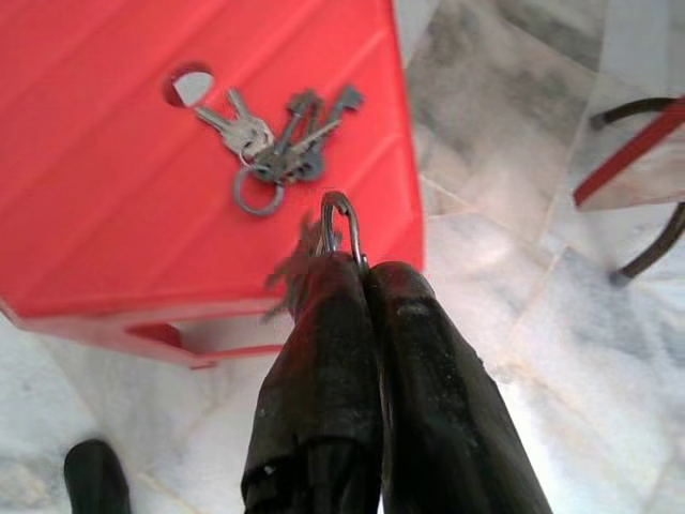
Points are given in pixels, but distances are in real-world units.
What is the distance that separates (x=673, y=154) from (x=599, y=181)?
0.275ft

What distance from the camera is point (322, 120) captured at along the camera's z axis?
0.796 feet

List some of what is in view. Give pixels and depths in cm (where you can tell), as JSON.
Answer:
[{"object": "key ring", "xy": [341, 221]}, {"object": "red stool", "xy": [128, 182], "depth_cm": 23.8}]

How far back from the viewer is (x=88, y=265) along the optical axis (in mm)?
229

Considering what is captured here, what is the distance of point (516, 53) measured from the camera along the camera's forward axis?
0.78m

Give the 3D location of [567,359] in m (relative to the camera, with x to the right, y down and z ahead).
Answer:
(0.343, 0.158, 0.657)

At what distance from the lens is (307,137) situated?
0.769 feet

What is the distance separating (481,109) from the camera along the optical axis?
2.454ft

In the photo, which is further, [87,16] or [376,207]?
[87,16]

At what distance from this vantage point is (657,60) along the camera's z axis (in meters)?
0.80

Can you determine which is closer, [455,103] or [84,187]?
[84,187]

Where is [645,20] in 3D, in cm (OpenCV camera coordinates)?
(57.5, -44.4, 81.5)

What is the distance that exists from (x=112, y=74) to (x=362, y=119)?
0.15 metres

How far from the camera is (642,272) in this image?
2.237ft

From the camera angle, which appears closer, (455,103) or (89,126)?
(89,126)

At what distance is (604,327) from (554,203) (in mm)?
207

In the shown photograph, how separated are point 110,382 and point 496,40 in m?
0.87

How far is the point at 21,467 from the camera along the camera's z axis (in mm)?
627
